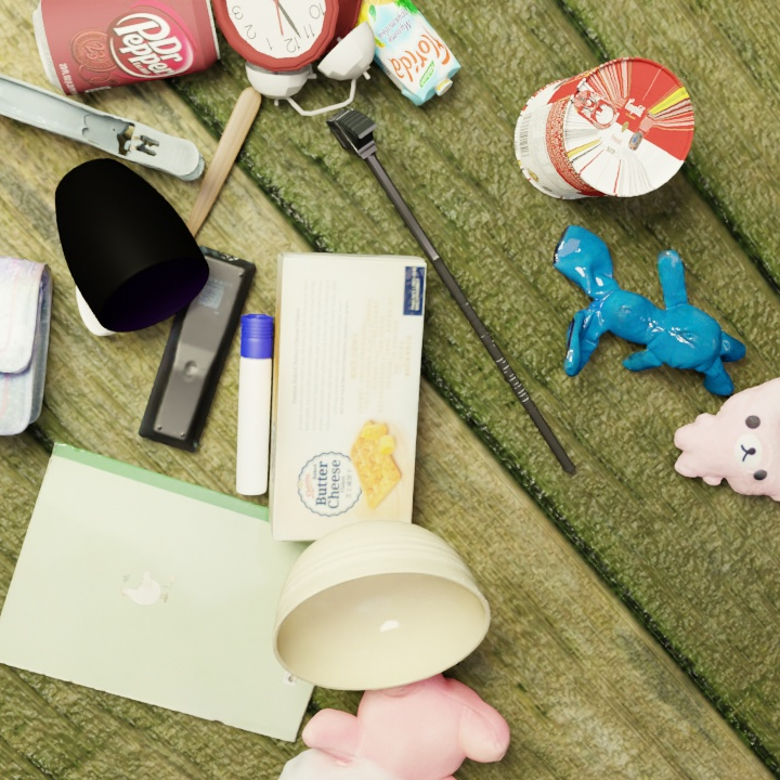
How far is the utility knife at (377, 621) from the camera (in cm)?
77.7
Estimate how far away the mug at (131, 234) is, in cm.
68.9
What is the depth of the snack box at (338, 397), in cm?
72.9
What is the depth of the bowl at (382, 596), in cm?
70.3
